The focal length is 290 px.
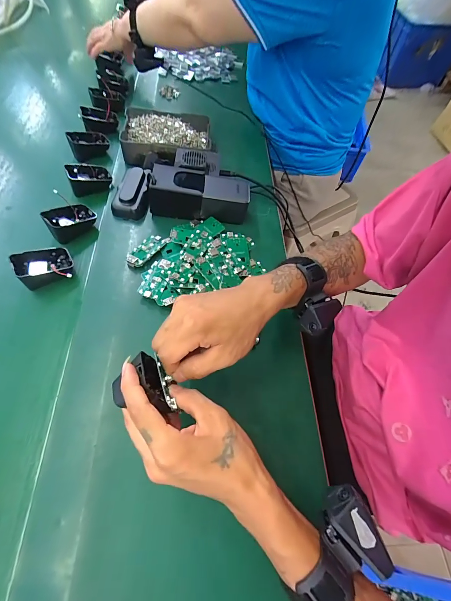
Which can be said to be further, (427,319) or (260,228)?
(260,228)

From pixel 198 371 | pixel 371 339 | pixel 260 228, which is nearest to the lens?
pixel 198 371

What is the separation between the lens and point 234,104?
2.101 ft

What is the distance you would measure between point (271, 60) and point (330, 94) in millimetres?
144

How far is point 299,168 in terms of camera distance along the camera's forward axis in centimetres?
70.3

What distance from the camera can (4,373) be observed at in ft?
1.262

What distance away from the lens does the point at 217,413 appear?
25.0cm

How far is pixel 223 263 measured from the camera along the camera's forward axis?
1.372ft

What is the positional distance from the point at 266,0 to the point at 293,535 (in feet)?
2.404

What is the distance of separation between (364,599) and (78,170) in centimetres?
63.4

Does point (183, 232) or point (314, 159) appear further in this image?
point (314, 159)

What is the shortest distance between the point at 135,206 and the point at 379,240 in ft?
1.177

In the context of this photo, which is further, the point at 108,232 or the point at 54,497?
the point at 108,232

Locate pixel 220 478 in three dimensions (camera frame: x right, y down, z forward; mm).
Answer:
(-4, 139, 223)

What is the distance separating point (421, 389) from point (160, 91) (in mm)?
802

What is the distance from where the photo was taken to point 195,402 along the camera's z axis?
25.5 cm

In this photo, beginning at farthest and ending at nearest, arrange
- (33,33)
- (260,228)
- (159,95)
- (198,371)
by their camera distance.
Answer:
(33,33), (159,95), (260,228), (198,371)

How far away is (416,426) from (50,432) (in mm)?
425

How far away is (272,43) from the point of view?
0.530 m

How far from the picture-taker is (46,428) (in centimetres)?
30.8

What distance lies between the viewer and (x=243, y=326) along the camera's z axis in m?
0.271

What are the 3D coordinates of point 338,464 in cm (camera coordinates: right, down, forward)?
(16.3, 23.6, 41.2)

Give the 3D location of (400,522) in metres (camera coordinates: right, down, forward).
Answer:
(0.243, 0.309, 0.398)
